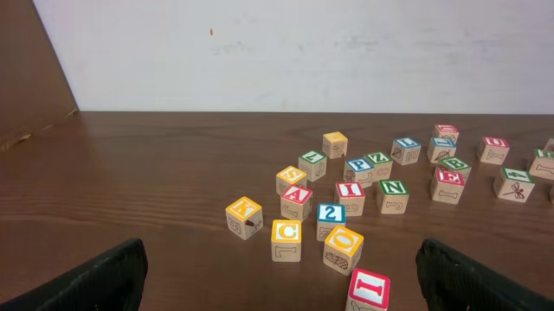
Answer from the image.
**How far away from the fingertips is the blue-lettered cube near (x=331, y=212)?
[1] 0.108 metres [2] 0.054 metres [3] 0.217 metres**
3

